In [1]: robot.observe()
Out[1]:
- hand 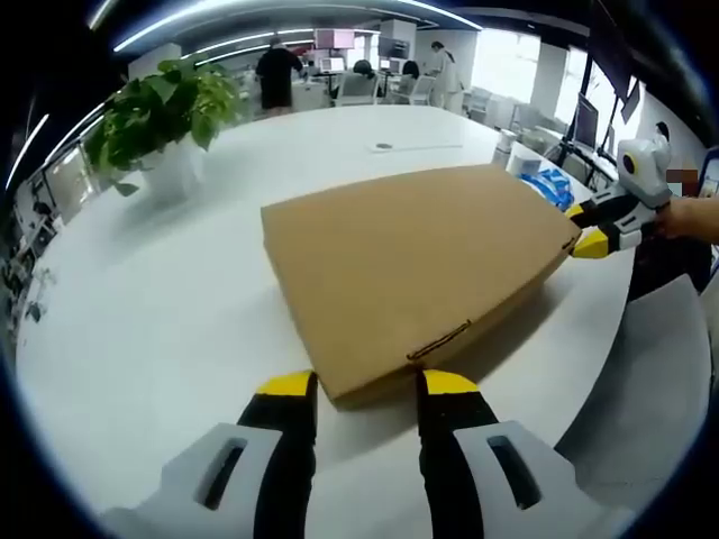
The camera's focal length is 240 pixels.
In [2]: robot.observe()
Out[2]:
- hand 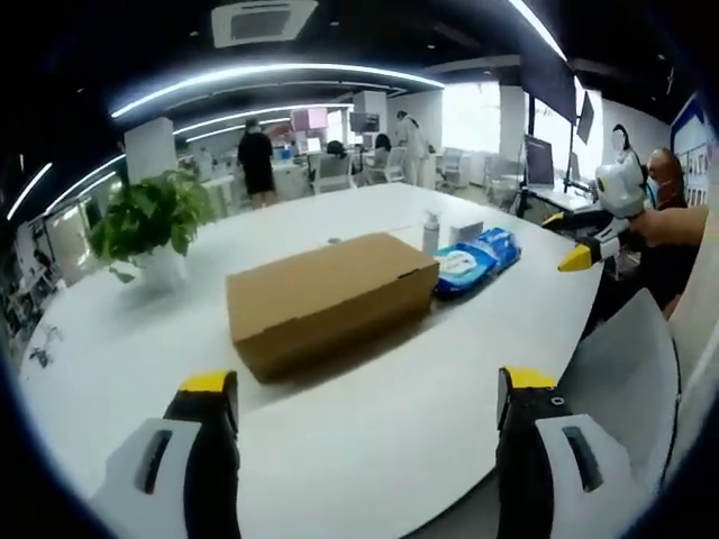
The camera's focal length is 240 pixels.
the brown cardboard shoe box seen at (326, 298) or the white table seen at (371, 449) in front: white table
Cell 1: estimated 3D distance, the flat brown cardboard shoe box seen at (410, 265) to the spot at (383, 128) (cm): 65.3
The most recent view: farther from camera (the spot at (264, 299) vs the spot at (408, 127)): spot at (408, 127)
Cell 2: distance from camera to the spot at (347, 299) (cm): 27.8
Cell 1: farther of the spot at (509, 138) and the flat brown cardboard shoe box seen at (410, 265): spot at (509, 138)
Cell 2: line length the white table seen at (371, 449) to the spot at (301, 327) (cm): 15.9
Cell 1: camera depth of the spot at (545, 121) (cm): 287.5
